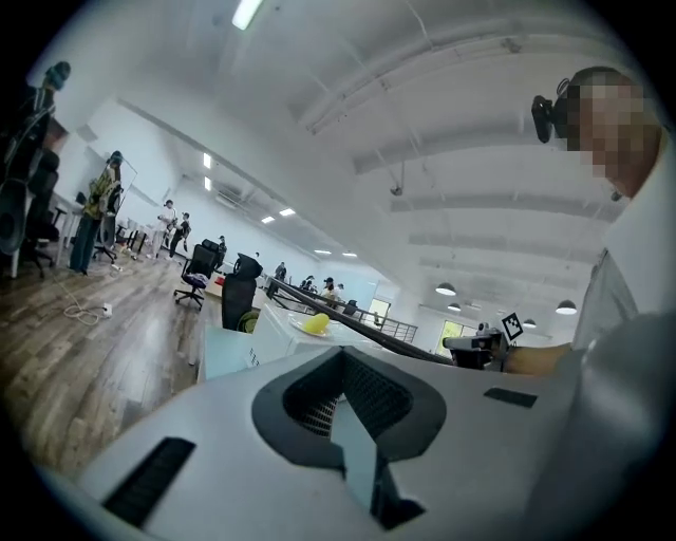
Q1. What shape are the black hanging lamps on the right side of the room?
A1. Dome-shaped

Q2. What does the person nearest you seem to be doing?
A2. Operating a hand-held gripper device

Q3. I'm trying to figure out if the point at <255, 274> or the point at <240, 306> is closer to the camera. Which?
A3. Closer: the point at <240, 306>

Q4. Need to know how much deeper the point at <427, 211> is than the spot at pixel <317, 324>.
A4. Something like 297 centimeters.

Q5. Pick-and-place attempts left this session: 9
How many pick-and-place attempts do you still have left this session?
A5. 9 attempts

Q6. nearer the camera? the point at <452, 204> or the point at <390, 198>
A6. The point at <452, 204>, it seems.

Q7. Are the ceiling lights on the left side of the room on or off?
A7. On

